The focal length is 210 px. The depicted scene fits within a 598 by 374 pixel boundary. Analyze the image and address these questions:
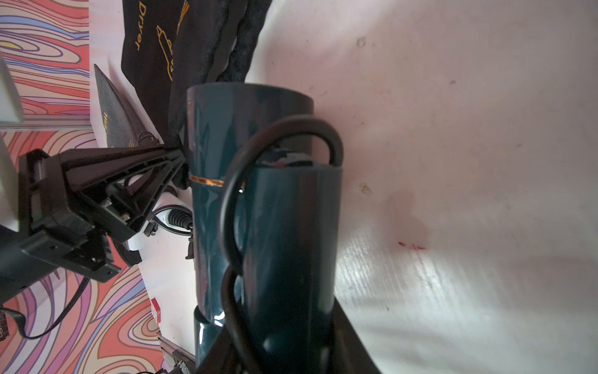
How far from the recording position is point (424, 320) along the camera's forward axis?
0.115m

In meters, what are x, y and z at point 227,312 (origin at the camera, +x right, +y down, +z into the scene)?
(-0.023, 0.044, 0.079)

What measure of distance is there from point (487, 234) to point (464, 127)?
0.044m

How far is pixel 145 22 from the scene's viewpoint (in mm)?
256

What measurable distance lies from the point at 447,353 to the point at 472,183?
3.41 inches

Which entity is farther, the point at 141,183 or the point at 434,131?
the point at 141,183

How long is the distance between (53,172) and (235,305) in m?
0.183

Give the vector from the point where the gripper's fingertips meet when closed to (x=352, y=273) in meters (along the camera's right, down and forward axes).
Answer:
(0.042, 0.004, 0.045)

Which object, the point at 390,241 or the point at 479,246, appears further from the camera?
the point at 390,241

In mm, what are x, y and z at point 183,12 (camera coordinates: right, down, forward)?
(-96, -149, 191)

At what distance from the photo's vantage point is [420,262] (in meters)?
0.110

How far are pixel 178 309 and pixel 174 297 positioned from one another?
0.027 meters

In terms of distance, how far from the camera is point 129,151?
0.185 meters

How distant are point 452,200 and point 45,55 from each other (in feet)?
2.781

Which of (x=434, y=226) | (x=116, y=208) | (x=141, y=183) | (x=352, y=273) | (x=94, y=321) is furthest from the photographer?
(x=94, y=321)

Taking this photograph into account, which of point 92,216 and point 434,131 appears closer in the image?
point 434,131

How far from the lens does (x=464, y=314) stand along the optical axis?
0.102m

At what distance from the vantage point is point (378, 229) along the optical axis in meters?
0.122

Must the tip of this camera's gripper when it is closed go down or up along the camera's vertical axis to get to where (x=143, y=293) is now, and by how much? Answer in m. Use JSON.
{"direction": "down", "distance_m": 0.278}

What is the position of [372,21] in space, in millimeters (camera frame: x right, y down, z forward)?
(40, -74, 100)

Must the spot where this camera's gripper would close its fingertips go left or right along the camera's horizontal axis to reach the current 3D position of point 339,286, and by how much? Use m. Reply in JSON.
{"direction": "right", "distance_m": 0.036}

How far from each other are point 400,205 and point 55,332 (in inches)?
35.68

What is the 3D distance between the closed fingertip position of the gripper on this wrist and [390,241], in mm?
65

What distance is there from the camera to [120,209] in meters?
0.183

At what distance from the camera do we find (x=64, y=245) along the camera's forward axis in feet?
0.462

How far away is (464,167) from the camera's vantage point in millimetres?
90

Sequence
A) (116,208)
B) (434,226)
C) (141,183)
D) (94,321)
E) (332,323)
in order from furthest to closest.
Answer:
(94,321), (141,183), (116,208), (434,226), (332,323)
